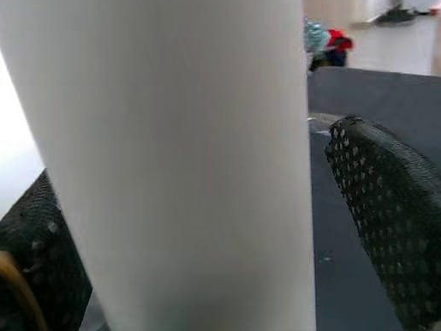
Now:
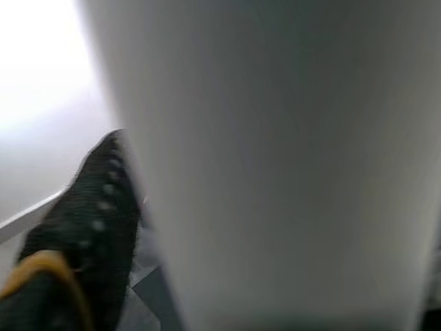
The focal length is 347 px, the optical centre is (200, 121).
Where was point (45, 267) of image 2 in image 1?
on the gripper
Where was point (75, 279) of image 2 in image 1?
on the gripper
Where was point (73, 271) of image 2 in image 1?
on the gripper
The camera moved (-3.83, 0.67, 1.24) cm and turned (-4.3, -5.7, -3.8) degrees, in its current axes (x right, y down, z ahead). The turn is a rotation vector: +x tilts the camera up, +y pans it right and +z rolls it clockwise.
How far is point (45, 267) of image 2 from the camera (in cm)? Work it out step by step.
Same point in image 1: it moves with the camera, so can't triangulate
Depth ≈ 7.3 cm
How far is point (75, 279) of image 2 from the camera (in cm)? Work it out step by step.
Same point in image 1: it moves with the camera, so can't triangulate
Depth ≈ 7.7 cm
